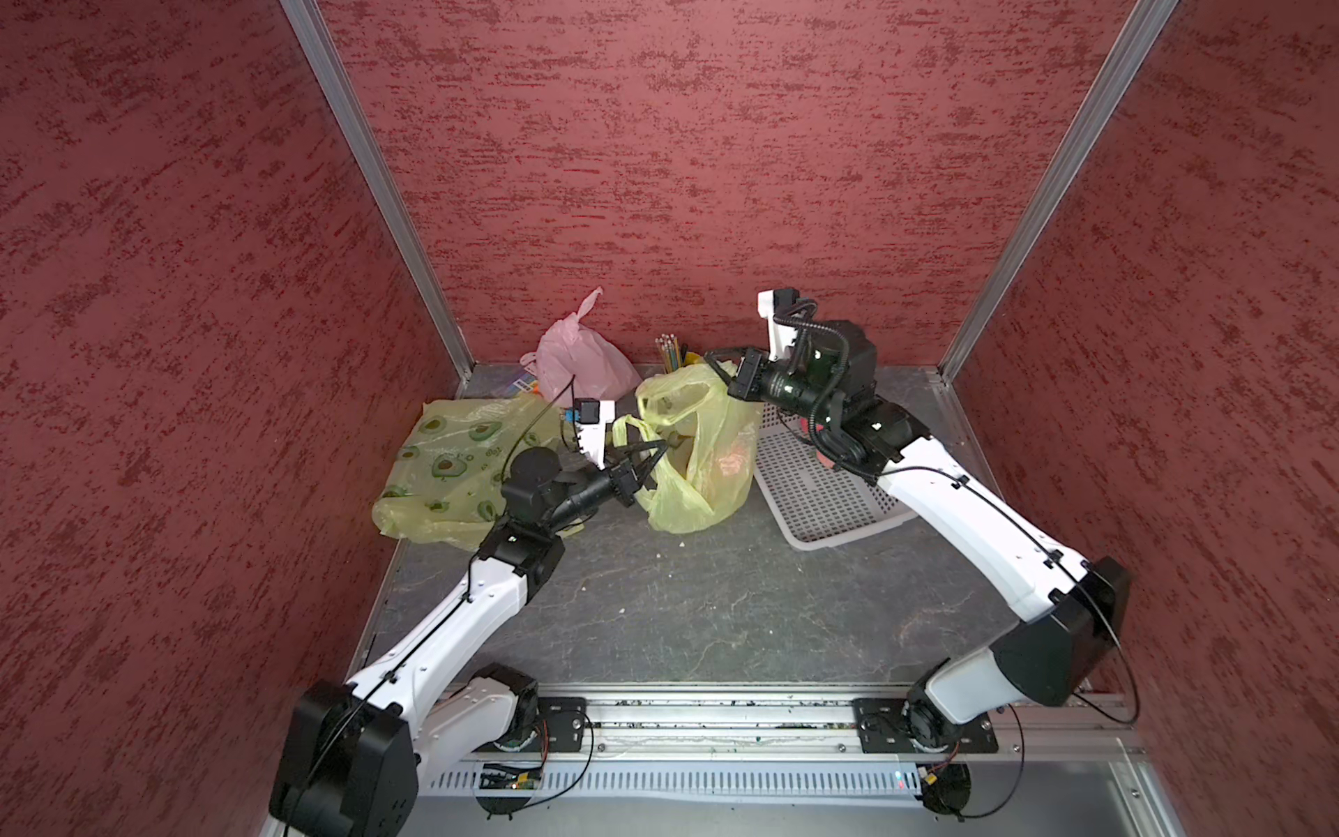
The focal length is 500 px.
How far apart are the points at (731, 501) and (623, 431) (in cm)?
20.3
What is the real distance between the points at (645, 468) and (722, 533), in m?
0.32
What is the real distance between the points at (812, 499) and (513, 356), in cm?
76.5
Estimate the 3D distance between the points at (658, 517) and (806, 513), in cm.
36.9
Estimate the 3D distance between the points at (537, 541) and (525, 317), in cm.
69.0
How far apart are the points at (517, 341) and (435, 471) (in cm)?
36.9
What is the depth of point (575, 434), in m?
0.65
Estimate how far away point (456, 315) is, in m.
1.15
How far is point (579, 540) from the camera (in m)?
0.94
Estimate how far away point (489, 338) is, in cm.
121.4
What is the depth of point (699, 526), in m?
0.74
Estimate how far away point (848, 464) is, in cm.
53.7
